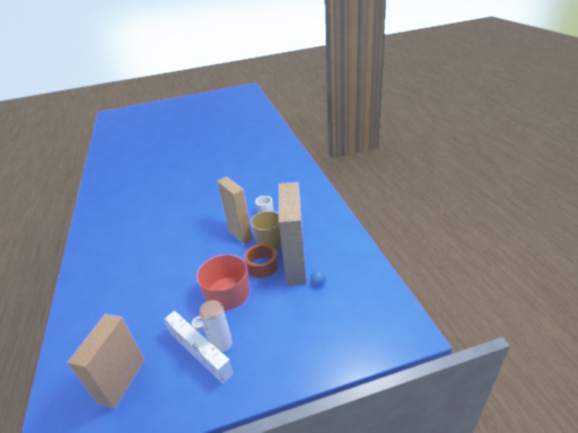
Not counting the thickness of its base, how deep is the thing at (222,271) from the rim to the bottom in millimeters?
82

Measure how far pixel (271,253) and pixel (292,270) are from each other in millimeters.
131

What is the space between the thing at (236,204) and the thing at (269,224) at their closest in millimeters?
13

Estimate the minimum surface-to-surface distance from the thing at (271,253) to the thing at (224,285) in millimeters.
23

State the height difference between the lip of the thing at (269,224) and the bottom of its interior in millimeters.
89

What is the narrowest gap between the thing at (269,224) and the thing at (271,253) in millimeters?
12

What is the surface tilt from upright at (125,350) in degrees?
0

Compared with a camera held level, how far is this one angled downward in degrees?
37

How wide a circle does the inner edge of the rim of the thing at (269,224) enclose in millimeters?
87

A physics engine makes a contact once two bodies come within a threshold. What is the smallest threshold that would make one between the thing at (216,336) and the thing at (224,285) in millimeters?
70

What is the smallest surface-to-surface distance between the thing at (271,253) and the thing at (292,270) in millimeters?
24

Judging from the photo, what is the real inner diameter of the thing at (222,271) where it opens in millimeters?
128

